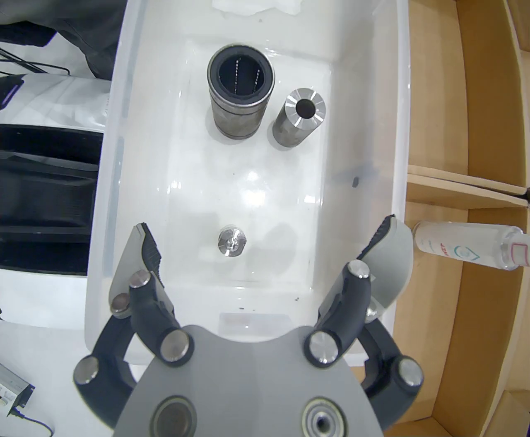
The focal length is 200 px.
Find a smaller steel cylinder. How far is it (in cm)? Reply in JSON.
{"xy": [298, 117], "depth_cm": 17.3}
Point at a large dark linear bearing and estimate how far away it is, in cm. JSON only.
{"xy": [240, 97], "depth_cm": 14.8}
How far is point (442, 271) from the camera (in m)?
0.252
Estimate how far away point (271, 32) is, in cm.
19.9
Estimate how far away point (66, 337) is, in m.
0.411
